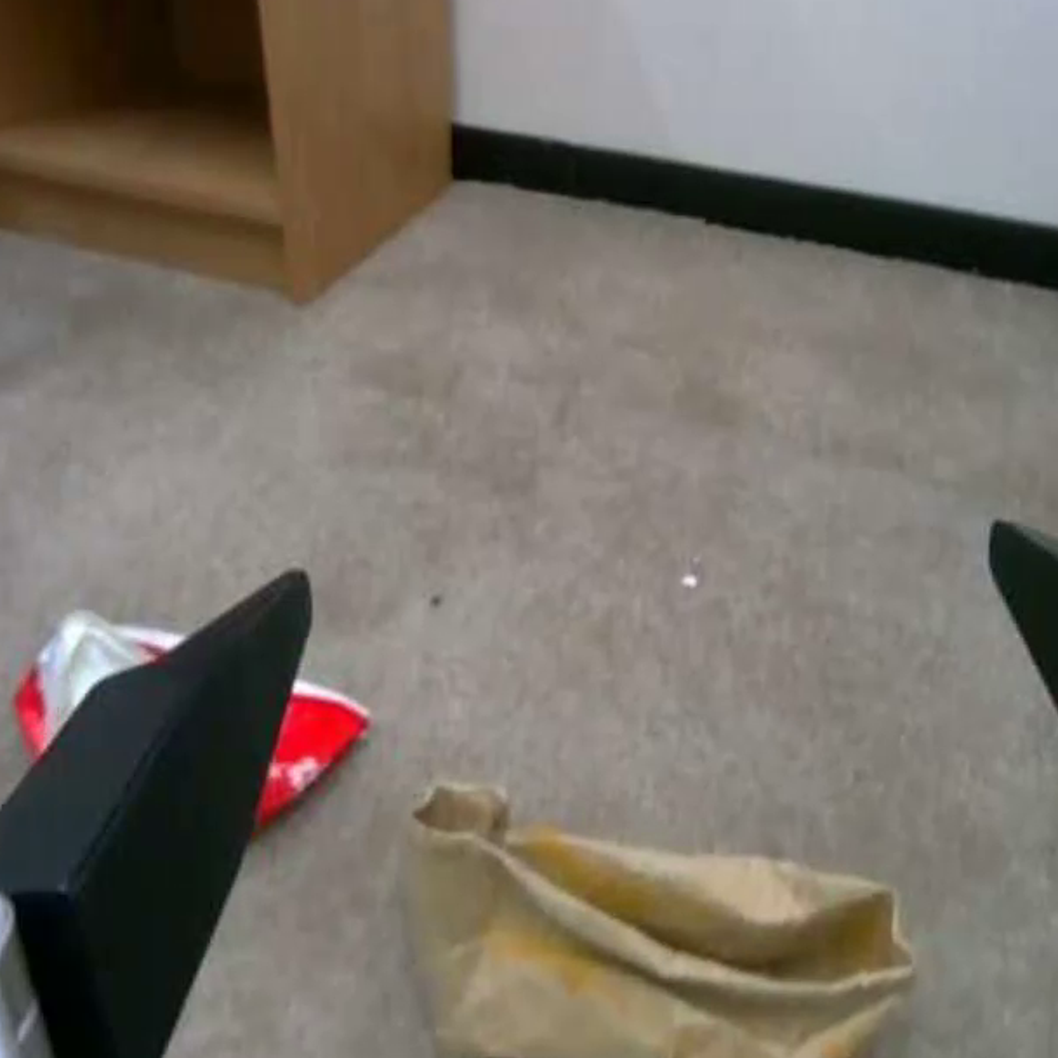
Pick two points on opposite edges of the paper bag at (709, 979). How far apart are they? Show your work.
Physical span ≈ 17.5 cm
Edges: (409, 906), (885, 1022)
Span in the image = √((885 − 409)² + (1022 − 906)²) = 490 px
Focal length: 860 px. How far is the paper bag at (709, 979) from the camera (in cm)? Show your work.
Distance from the camera = focal length × physical span ÷ span in the image = 860 × 17.5 ÷ 490 = 30.7 cm
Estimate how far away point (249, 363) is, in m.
0.70
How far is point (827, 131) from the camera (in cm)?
89.1
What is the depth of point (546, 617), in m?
0.50
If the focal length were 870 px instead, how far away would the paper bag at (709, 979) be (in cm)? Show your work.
Distance from the camera = focal length × physical span ÷ span in the image = 870 × 17.5 ÷ 490 = 31.1 cm
